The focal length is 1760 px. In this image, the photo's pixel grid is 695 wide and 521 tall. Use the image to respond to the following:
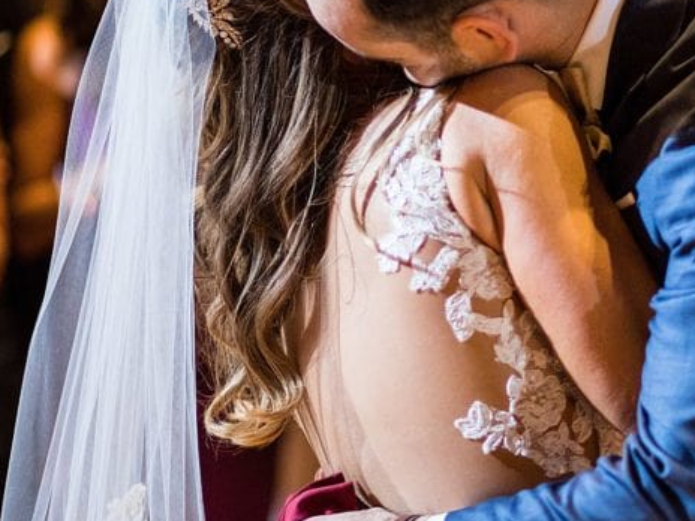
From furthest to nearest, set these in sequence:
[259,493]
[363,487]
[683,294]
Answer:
[259,493], [363,487], [683,294]

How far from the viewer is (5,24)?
4563mm

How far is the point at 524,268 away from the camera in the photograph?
1733 millimetres

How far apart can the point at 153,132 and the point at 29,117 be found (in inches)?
91.8

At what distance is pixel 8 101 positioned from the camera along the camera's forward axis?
444 cm

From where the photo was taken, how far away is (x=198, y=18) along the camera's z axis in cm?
201

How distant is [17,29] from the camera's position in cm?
457

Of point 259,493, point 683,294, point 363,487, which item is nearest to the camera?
point 683,294

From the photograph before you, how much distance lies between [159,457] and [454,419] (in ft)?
1.46

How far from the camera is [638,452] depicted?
166cm

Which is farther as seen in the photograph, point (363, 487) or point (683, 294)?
point (363, 487)

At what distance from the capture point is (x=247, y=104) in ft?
6.59

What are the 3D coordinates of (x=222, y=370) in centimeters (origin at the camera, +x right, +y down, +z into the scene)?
(-15, 13, 213)

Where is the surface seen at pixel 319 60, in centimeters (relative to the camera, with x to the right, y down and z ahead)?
(-3, -22, 196)

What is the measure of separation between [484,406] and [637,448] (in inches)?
7.8

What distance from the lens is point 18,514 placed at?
2.31 m

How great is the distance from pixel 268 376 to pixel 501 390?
0.95ft

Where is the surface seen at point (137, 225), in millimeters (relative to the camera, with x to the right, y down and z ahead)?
(-248, -42, 2119)

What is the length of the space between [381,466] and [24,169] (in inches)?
103

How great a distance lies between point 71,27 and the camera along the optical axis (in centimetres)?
428

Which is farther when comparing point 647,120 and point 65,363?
point 65,363

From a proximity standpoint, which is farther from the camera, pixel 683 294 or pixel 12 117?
pixel 12 117

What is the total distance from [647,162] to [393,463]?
1.43 feet
